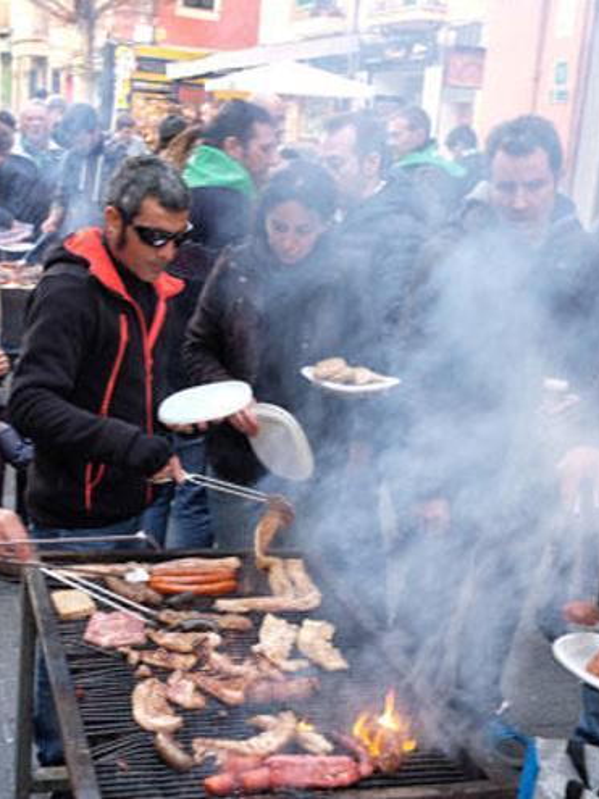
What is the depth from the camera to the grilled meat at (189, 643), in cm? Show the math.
Edge pixels: (148, 638), (222, 641)
Real size across the line of sight ≈ 23.6 cm
Apparent size = sqrt((222 - 148)^2 + (641 - 638)^2) = 74 px
Focal length ≈ 1020 px
Distance from the camera = focal length * real size / apparent size = 1020 * 23.6 / 74 = 325.3 cm
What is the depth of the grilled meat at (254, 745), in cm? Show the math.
Edge pixels: (195, 759), (298, 721)
Real size across the line of sight ≈ 29.9 cm
Apparent size = sqrt((298 - 195)^2 + (759 - 721)^2) = 110 px
Distance from the camera = focal length * real size / apparent size = 1020 * 29.9 / 110 = 277.3 cm
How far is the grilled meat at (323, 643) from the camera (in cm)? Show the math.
Edge pixels: (303, 620), (346, 669)
Real size across the line of sight ≈ 20.8 cm
Apparent size = sqrt((346 - 303)^2 + (669 - 620)^2) = 65 px
Distance from the camera = focal length * real size / apparent size = 1020 * 20.8 / 65 = 326.4 cm
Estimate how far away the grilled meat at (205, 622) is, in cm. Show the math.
Edge pixels: (158, 619), (253, 624)
Real size across the line of sight ≈ 32.1 cm
Apparent size = sqrt((253 - 158)^2 + (624 - 619)^2) = 95 px
Distance from the camera = focal length * real size / apparent size = 1020 * 32.1 / 95 = 344.7 cm
